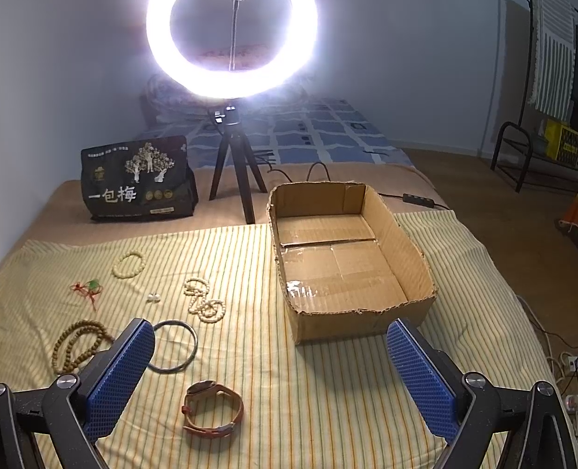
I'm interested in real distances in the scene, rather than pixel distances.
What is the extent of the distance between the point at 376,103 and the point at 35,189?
5.851 feet

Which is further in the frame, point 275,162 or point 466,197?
point 466,197

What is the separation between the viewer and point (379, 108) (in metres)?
1.64

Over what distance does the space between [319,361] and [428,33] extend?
1927mm

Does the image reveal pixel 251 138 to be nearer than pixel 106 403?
No

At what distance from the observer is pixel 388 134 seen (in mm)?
1745

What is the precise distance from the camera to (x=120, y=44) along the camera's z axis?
807mm

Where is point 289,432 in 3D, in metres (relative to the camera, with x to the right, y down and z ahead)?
(0.004, 0.185, 0.221)

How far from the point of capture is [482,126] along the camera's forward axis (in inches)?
64.98

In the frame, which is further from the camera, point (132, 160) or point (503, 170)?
point (503, 170)

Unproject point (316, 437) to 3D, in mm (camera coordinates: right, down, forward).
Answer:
(28, 188, 217)

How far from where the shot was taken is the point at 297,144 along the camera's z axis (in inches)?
33.78

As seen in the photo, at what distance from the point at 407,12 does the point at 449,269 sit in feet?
5.59

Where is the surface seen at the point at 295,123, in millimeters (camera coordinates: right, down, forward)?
(28, -434, 1061)

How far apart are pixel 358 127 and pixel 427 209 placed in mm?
658

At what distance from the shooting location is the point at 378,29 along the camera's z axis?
132.5cm

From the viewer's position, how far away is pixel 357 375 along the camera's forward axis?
0.27 m

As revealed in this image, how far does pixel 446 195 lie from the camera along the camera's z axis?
1.29 meters

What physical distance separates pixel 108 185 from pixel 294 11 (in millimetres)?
450

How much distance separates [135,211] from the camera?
0.48 meters

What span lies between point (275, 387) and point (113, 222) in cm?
44.6

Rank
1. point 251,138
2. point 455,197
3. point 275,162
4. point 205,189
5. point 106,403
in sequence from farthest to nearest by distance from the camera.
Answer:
point 455,197
point 251,138
point 275,162
point 205,189
point 106,403

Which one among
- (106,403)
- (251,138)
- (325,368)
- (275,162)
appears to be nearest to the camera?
(106,403)
